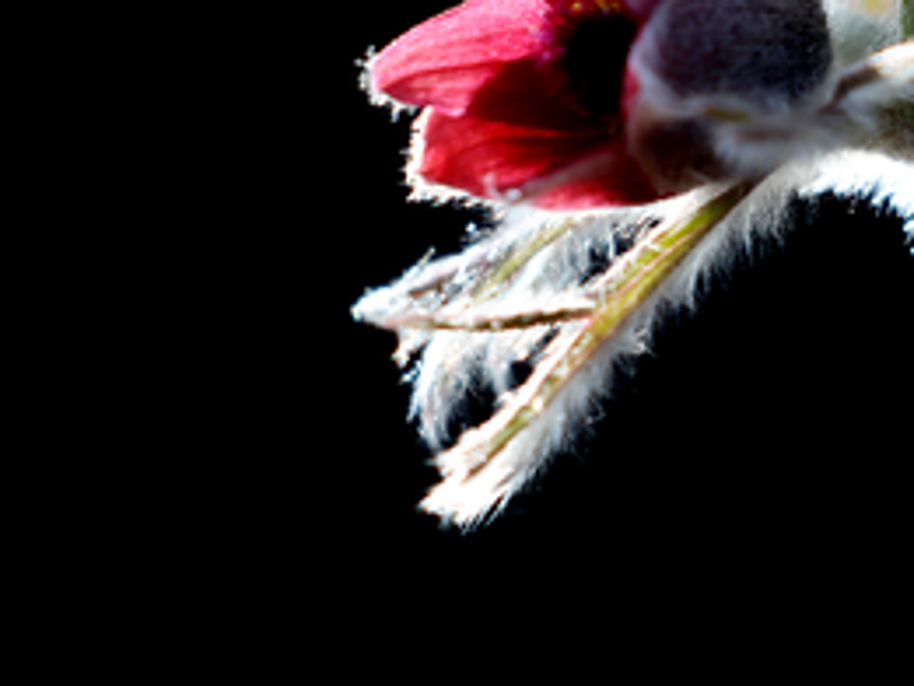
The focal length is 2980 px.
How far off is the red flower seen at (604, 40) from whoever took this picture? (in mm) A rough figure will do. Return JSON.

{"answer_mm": 199}

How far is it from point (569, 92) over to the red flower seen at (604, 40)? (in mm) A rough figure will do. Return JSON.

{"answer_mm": 4}

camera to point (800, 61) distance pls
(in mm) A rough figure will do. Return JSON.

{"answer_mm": 192}

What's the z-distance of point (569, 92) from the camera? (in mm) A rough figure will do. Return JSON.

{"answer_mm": 199}

